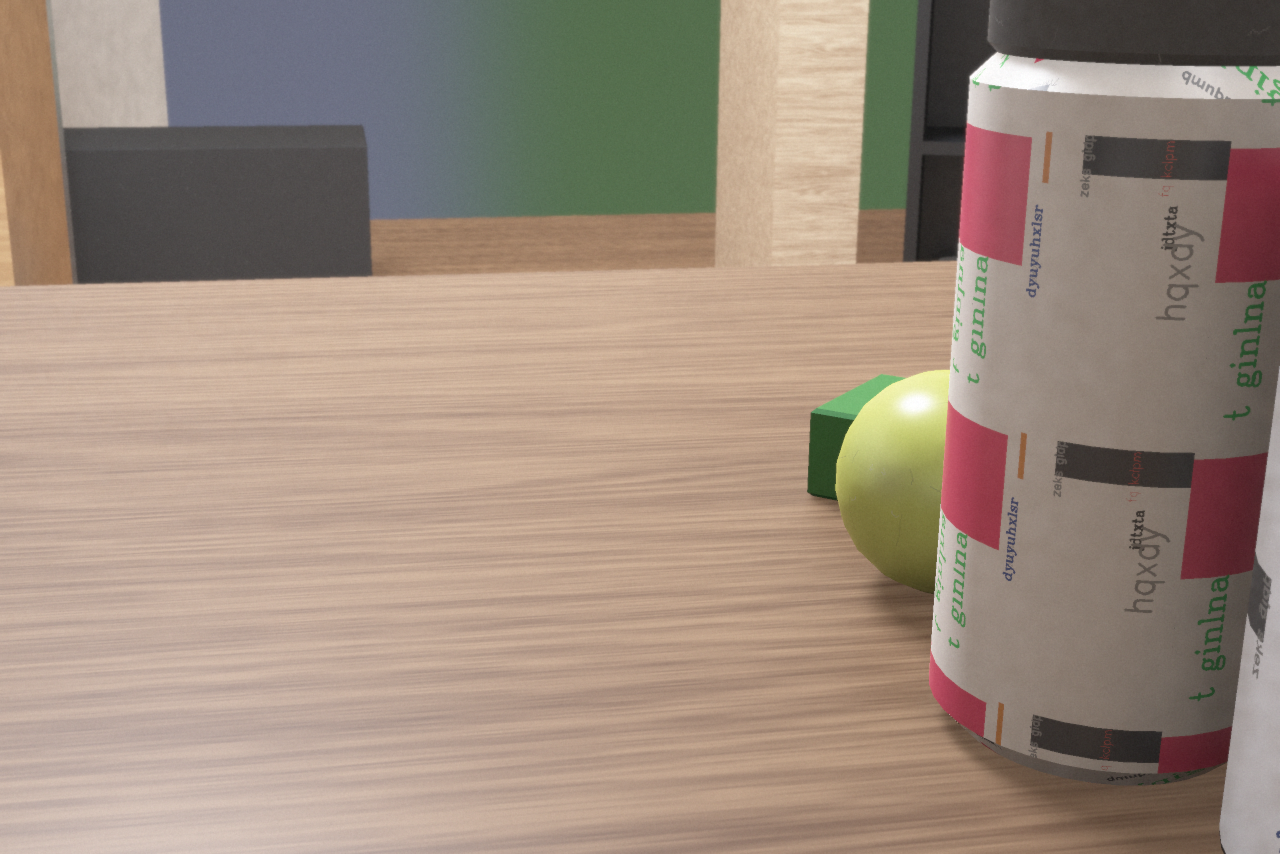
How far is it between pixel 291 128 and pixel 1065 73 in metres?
3.373

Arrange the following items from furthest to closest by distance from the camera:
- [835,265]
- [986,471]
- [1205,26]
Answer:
[835,265]
[986,471]
[1205,26]

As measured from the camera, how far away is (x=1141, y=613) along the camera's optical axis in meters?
0.293

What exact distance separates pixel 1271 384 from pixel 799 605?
0.142 meters

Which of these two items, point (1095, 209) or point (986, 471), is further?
point (986, 471)

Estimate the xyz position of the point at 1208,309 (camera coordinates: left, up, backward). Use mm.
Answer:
(-99, 21, -276)

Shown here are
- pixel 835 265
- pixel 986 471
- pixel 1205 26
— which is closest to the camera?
pixel 1205 26

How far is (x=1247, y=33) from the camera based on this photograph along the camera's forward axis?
0.266m

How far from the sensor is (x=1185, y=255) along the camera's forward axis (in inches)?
10.78

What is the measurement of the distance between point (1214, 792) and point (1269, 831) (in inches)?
1.83

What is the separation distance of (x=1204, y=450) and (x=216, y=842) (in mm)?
192

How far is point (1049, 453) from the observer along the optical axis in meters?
0.292

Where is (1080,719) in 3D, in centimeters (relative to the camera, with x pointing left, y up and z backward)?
(-8.4, -5.6, -30.2)

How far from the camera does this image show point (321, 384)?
1.927 feet

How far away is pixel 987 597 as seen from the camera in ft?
1.013

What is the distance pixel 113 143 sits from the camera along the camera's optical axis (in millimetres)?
3196

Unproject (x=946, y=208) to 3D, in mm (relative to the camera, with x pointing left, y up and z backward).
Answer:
(-398, 284, -2057)

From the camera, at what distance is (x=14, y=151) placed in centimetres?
205.2

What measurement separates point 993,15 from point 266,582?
0.227 metres

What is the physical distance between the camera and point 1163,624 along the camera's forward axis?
0.964ft

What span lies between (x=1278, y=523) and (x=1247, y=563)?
41mm

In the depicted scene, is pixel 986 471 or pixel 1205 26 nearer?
pixel 1205 26
